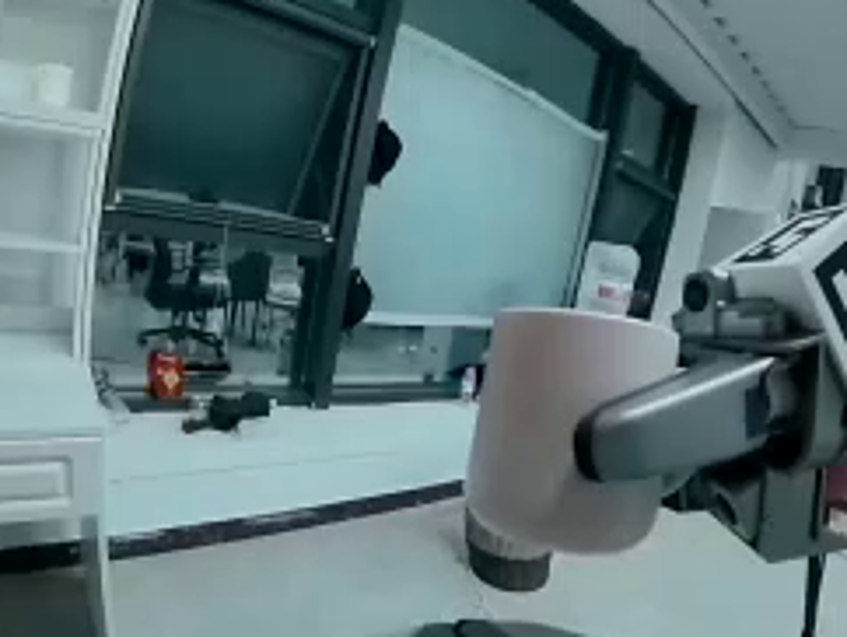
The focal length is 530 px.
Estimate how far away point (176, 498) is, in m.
1.591
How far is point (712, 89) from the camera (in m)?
3.183
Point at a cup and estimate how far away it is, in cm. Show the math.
Position in the image: (558, 365)
Edges: (556, 546), (589, 314)
Apparent size = √((589 − 556)² + (546 − 314)²) = 234 px
True size ≈ 9.0 cm
Depth = focal length × true size ÷ apparent size = 530 × 9.0 ÷ 234 = 20.4 cm
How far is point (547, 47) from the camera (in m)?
2.575
